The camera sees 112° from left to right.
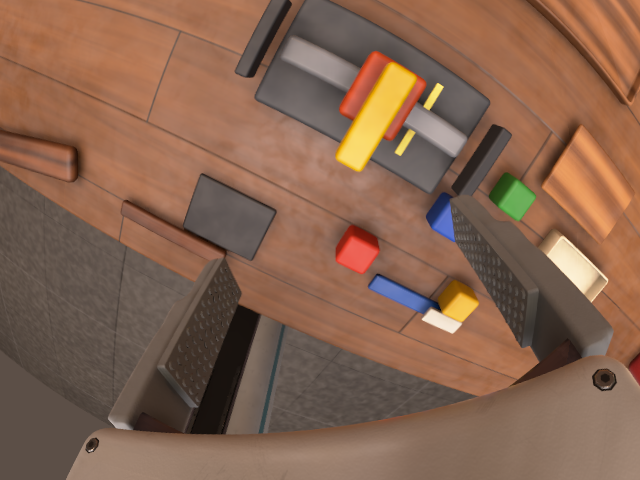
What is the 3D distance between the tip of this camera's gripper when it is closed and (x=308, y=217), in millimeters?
288

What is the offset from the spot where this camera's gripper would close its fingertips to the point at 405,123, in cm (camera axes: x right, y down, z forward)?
(8.1, -12.6, 17.3)

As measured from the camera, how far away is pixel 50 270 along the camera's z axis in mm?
1542

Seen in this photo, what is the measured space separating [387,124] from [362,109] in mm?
24

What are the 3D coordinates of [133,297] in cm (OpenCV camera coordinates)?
(-101.1, 31.2, 156.1)

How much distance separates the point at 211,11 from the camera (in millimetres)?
311

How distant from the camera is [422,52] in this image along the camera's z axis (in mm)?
303

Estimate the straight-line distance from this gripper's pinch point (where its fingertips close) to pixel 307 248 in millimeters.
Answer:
308

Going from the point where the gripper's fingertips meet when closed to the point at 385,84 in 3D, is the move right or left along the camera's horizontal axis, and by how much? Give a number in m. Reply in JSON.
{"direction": "right", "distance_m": 0.045}

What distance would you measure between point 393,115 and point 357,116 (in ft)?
0.10

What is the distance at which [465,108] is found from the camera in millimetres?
325

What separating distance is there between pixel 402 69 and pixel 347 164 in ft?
0.31

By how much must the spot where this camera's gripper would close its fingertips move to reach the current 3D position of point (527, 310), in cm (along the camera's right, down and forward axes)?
(4.6, 1.4, -7.3)

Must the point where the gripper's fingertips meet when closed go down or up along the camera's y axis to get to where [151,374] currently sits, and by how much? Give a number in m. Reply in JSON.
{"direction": "down", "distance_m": 0.037}

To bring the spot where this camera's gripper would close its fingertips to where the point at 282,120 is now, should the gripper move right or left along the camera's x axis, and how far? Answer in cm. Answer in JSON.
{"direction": "left", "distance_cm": 5.3}

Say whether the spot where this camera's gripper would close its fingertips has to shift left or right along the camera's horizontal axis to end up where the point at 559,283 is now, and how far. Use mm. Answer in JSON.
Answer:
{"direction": "right", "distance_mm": 52}

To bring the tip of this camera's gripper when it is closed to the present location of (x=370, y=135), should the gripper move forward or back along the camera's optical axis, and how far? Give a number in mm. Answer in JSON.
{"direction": "forward", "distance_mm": 118}

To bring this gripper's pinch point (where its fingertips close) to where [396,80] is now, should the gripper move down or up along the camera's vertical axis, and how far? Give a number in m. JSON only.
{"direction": "up", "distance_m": 0.135}

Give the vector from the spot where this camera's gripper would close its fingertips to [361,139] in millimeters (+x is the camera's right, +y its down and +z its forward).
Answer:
(27, -89, 120)

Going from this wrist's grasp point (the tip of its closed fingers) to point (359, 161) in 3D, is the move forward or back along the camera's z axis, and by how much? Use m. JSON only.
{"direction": "forward", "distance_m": 0.129}
